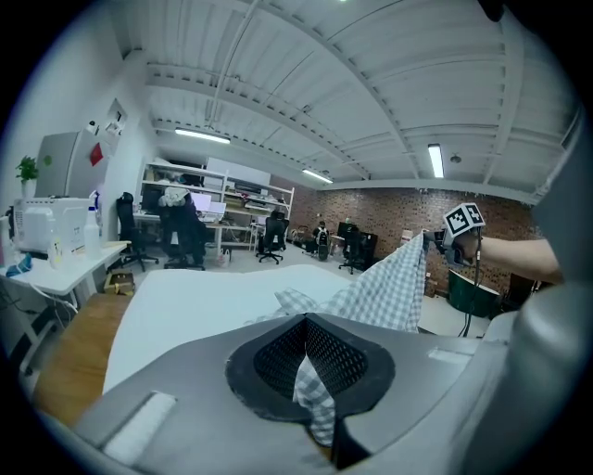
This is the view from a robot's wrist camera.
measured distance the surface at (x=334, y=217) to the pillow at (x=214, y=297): 4.97 m.
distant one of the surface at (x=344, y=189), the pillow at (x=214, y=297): The surface at (x=344, y=189).
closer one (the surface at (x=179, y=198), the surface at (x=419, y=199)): The surface at (x=179, y=198).
